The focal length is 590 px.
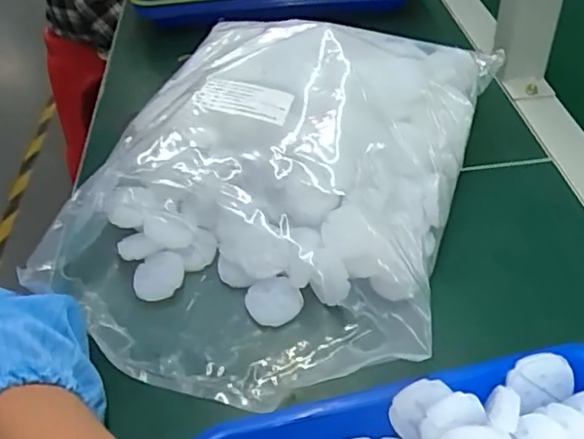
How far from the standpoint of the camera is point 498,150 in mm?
482

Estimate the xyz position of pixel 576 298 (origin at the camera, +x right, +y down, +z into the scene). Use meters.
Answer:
(0.197, 0.055, 0.410)

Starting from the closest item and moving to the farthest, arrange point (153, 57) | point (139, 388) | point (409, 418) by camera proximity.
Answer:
point (409, 418) → point (139, 388) → point (153, 57)

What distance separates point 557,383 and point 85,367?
0.828ft

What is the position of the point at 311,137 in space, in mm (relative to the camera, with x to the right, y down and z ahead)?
(12, -50, 364)

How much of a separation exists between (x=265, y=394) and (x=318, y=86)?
0.681 feet

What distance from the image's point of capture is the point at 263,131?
1.239 ft

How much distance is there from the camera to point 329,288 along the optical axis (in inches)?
15.57

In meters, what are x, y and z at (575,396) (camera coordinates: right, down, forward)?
(0.148, 0.092, 0.310)

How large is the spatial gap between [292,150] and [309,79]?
0.08 metres

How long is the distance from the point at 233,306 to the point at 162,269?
0.198 feet

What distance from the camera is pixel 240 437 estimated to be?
1.015ft

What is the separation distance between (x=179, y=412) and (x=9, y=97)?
1.42m

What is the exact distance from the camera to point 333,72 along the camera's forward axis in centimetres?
41.8

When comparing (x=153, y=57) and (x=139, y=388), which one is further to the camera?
(x=153, y=57)

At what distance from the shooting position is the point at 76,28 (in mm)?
1287

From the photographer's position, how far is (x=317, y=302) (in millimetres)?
394

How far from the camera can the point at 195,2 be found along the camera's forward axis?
2.341 ft

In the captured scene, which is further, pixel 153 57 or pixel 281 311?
pixel 153 57

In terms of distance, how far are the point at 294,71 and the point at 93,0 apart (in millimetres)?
1012

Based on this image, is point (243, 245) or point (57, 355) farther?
point (243, 245)

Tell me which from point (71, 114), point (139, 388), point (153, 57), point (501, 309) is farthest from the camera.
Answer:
point (71, 114)

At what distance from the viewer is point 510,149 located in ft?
1.59
